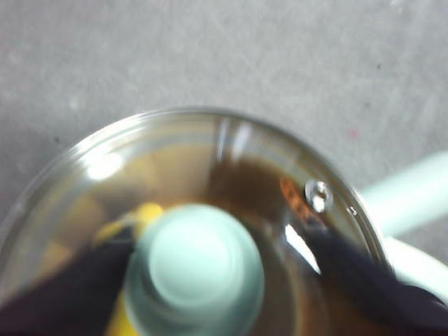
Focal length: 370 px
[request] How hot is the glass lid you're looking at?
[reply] I can't tell how hot the lid is from a picture.
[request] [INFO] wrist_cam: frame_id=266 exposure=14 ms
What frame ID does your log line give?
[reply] Frame ID 266
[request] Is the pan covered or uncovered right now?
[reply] The pan is covered by a glass lid.
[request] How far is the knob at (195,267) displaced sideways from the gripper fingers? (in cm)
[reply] Roughly 0.8 centimetres left for the knob at (195,267).
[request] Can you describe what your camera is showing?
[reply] A glass lid with a pale green knob sits on a pan with a pale green handle, on a grey speckled surface, with blurry dark shapes at the bottom corners.
